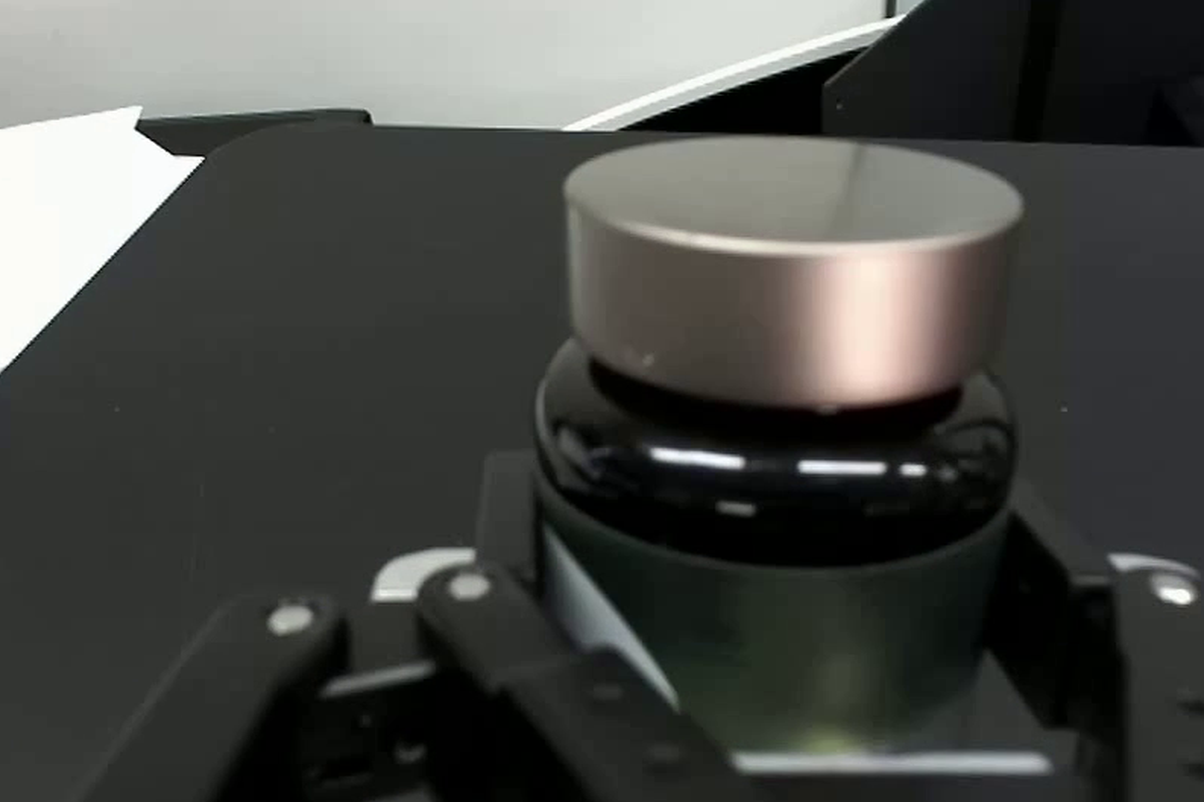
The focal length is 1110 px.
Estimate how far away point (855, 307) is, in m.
0.119
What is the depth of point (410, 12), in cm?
133.2
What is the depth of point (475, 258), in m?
0.563
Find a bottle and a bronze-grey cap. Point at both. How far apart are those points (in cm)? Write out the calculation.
Bottle: pixel (770, 419), depth ≈ 12.9 cm
Bronze-grey cap: pixel (791, 263), depth ≈ 11.8 cm
Gap in the image plane ≈ 1.7 cm
Depth gap = 12.9 - 11.8 = 1.1 cm
Total distance = √(gap in the image plane² + depth gap²) = √(1.7² + 1.1²) = 2.0 cm
